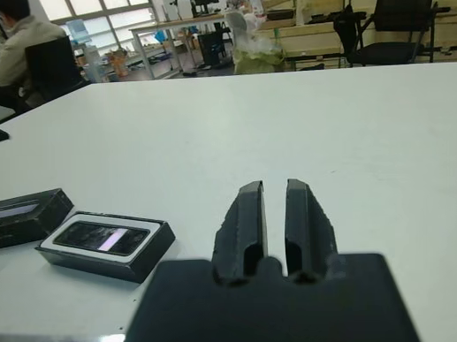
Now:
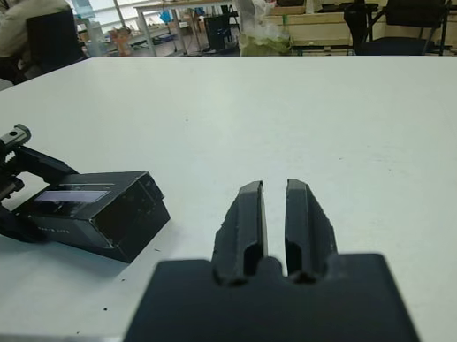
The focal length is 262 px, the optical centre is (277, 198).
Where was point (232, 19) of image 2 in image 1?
[225, 34]
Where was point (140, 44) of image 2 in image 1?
[136, 64]
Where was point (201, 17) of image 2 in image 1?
[195, 34]
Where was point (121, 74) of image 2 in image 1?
[121, 98]
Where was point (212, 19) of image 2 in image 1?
[206, 36]
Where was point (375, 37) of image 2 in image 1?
[365, 44]
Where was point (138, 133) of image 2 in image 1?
[141, 157]
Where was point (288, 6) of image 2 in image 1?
[279, 20]
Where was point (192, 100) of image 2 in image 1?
[190, 120]
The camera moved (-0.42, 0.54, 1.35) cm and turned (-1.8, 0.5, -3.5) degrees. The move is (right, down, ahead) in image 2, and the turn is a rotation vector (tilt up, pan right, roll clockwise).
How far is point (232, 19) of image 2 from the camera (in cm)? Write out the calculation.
Match in image 1: (225, 34)
Lens distortion: small
With the camera's turn undone = (225, 34) rotated by (1.8, -0.5, 3.5) degrees = (232, 19)
Parallax in x = 232 - 232 = 0 px, too small to triangulate
Depth by eye ≈ 400.4 cm
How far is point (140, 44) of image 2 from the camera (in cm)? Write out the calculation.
Match in image 1: (136, 64)
Lens distortion: small
With the camera's turn undone = (136, 64) rotated by (1.8, -0.5, 3.5) degrees = (139, 44)
Parallax in x = 139 - 140 = -1 px, too small to triangulate
Depth by eye ≈ 405.3 cm
